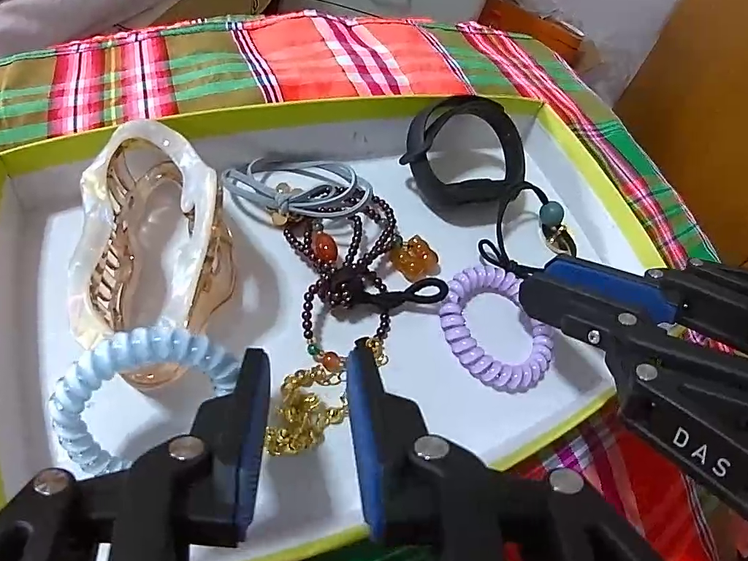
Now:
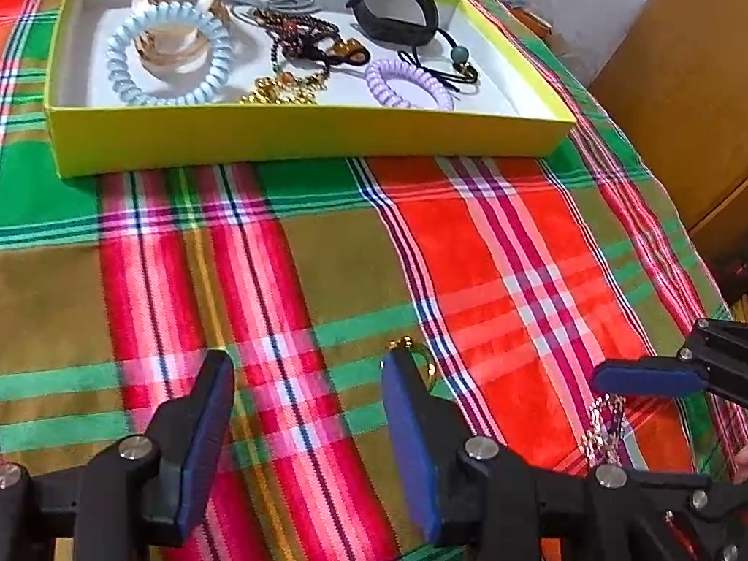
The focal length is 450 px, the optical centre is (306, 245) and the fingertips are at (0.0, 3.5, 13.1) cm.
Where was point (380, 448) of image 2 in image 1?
out of view
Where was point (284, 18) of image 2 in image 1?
[317, 229]
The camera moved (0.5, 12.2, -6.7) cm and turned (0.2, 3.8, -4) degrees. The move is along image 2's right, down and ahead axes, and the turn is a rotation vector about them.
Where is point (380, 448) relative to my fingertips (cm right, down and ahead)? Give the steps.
Match in image 1: out of view, so can't triangulate
Depth by eye ≈ 13.2 cm
Right of the camera ≈ 2.4 cm
Down from the camera ≈ 6.5 cm
From the fingertips = (right, down, depth) - fingertips = (2.4, 6.5, 13.2) - (0.0, 3.5, 13.1) = (2.4, 3.0, 0.1) cm
Is that point where the fingertips would close? no
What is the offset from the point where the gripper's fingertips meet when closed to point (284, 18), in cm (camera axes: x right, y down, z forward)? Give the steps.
Match in image 1: (317, 229)
Lens distortion: too large to triangulate
Depth by eye ≈ 23.8 cm
Right of the camera ≈ -1.3 cm
Down from the camera ≈ -13.2 cm
From the fingertips = (right, down, depth) - fingertips = (-1.3, -13.2, 23.8) - (0.0, 3.5, 13.1) = (-1.3, -16.7, 10.7) cm
Is that point where the fingertips would close? no
